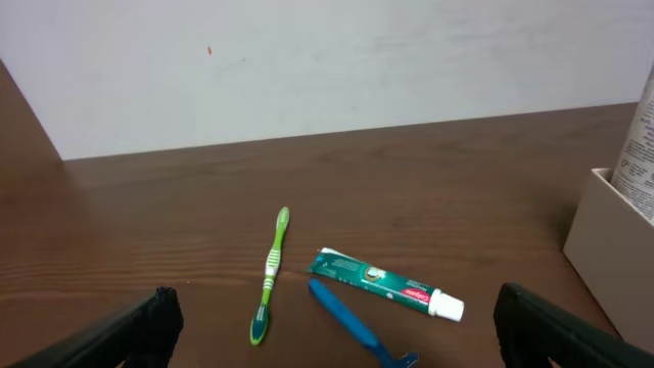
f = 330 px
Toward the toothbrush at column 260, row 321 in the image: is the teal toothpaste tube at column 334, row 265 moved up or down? down
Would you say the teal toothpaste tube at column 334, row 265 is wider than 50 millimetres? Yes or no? no
